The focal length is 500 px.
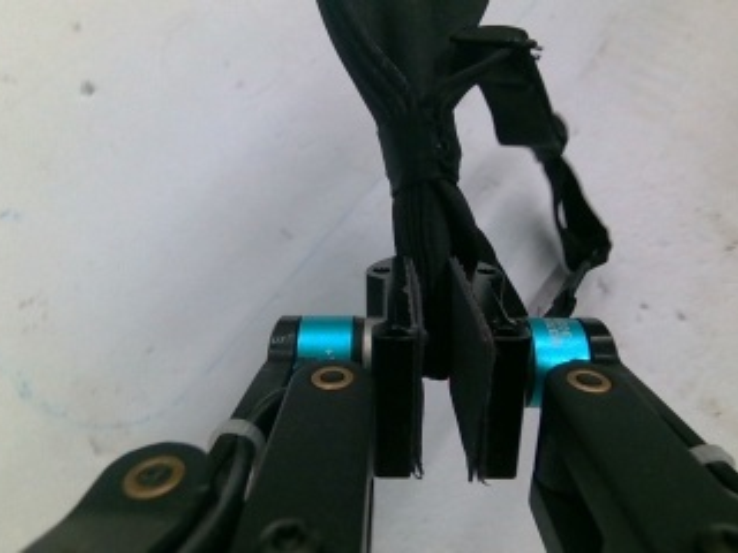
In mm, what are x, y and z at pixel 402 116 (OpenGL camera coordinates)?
(6, 29, -90)

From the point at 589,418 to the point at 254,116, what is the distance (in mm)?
177

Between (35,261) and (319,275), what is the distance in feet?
0.318

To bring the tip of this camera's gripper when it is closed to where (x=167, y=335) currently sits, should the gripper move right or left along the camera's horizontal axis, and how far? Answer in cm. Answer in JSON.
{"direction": "left", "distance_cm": 7.9}

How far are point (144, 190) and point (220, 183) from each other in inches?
1.08

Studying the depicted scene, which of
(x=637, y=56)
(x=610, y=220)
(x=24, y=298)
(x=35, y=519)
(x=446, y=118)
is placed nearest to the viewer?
(x=446, y=118)

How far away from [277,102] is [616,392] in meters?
0.177

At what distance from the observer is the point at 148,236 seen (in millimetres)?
179

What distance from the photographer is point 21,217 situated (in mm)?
179

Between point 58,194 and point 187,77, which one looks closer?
point 58,194

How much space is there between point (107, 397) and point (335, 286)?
8.0cm

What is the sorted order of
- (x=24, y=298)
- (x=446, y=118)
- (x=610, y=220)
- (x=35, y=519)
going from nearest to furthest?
(x=446, y=118), (x=35, y=519), (x=24, y=298), (x=610, y=220)

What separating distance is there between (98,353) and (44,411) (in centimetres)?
2.2

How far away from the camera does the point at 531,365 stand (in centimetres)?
7.6

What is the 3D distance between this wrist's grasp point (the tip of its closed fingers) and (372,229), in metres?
0.076

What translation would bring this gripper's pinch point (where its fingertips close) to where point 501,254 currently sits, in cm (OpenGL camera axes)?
(3.7, 1.6, -7.1)

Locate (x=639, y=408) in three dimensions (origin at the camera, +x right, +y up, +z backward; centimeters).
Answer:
(3.3, -1.6, -6.0)

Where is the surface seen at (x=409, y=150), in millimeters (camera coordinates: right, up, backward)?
(7, 23, -90)

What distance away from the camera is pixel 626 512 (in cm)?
4.7

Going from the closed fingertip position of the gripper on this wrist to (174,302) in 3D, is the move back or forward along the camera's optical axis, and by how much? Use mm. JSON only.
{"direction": "forward", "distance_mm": 57}

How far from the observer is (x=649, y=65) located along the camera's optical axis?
22.3 centimetres

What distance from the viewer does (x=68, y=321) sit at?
0.166m

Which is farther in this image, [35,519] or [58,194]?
[58,194]

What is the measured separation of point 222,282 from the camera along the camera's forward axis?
17.4cm

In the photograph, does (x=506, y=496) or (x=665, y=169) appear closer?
(x=506, y=496)

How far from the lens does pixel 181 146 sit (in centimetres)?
19.3

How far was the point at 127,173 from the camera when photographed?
0.615 feet
